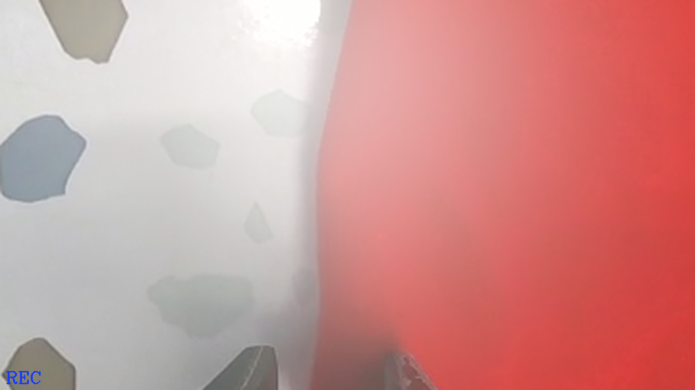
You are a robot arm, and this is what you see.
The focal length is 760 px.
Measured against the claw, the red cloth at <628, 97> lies right.
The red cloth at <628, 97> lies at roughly 15 centimeters from the camera.
